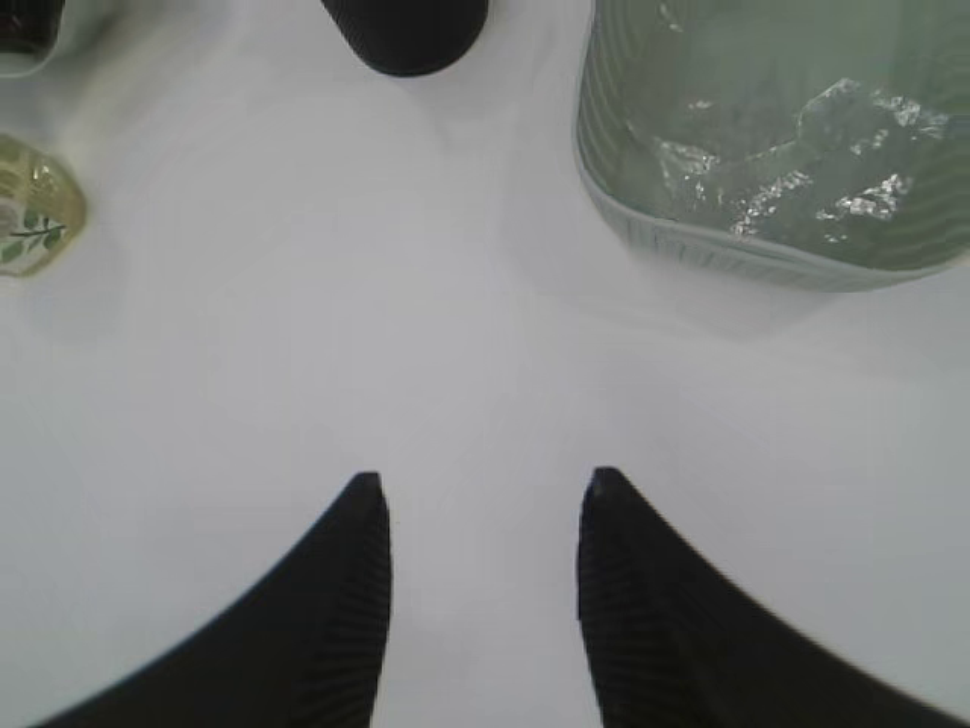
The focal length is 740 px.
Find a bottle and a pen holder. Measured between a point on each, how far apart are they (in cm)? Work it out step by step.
Bottle: pixel (29, 207), depth ≈ 36.4 cm
Pen holder: pixel (405, 32), depth ≈ 33.8 cm
Gap across the image ≈ 20.0 cm
Depth gap = 36.4 - 33.8 = 2.6 cm
Straight-line distance = √(gap across the image² + depth gap²) = √(20.0² + 2.6²) = 20.2 cm
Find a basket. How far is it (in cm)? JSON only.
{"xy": [608, 197], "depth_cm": 26.0}
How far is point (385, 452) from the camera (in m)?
0.36
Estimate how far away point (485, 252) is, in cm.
36.2
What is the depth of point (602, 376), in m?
0.34
